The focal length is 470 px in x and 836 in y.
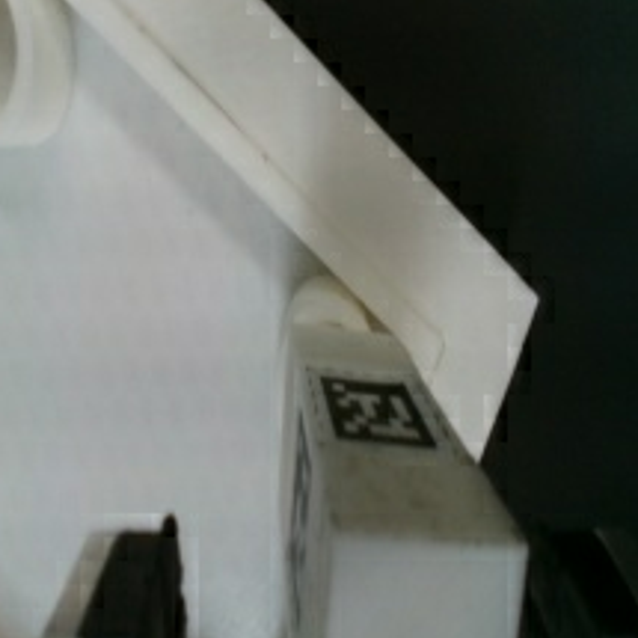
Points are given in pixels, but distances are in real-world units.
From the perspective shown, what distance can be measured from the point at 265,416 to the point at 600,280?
0.408ft

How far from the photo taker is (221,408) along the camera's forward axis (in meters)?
0.173

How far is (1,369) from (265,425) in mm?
96

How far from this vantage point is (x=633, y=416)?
17.4 centimetres

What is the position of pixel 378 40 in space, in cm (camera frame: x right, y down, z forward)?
(2.0, -5.3, 15.8)

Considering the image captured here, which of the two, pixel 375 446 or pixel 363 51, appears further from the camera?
pixel 363 51

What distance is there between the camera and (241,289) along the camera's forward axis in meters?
0.168

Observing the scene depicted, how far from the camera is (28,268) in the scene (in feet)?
0.548

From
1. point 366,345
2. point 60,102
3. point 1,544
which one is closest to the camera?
point 366,345

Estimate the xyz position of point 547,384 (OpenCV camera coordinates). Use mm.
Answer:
(84, 14, 173)

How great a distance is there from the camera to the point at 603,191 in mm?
164

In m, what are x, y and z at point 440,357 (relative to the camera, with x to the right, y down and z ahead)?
(0.037, 0.007, 0.142)

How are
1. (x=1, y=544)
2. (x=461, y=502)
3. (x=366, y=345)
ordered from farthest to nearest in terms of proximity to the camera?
(x=1, y=544)
(x=366, y=345)
(x=461, y=502)

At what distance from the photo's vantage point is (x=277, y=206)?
0.137 m

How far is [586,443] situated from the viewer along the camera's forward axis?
17.6 cm

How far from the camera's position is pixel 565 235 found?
166 mm

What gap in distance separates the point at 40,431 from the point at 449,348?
14.7cm

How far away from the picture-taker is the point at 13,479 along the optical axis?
176mm

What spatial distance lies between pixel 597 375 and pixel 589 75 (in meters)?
0.061

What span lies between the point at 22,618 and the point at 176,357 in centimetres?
8.7

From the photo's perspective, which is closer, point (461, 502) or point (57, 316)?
point (461, 502)

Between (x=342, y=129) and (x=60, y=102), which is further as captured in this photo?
(x=60, y=102)

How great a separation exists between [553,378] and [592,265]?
26 mm
